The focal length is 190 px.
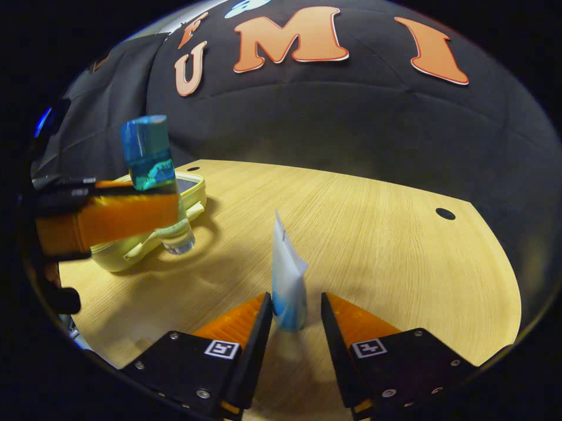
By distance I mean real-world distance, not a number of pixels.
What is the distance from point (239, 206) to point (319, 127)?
32.3cm

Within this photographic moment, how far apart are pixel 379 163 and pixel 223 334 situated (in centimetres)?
52.4

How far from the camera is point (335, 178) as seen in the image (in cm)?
50.8

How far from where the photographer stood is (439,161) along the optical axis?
0.339m

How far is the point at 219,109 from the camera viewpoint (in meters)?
0.569

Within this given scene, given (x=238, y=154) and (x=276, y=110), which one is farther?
(x=238, y=154)

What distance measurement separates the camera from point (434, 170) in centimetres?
36.3

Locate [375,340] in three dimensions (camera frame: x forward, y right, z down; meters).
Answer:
(0.061, 0.044, 0.071)

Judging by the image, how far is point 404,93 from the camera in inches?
11.11

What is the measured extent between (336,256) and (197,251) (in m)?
0.209

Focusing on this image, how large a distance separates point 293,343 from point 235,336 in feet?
0.293

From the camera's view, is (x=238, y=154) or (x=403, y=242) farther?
(x=238, y=154)

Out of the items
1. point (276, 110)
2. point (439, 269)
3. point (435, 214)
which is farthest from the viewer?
point (276, 110)

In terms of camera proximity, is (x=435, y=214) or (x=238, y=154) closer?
(x=435, y=214)

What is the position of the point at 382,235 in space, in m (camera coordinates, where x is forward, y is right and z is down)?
(0.275, 0.166, 0.047)

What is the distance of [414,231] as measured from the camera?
0.274m

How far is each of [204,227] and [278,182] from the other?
0.245 metres

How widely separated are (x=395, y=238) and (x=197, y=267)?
0.309m

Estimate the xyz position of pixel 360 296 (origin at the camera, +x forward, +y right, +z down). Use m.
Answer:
(0.180, 0.089, 0.112)

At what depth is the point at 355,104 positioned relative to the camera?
373mm

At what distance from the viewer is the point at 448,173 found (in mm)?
340

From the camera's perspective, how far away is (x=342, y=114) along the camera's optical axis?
408 mm

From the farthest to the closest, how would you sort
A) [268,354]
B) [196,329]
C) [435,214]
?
[435,214] > [196,329] > [268,354]
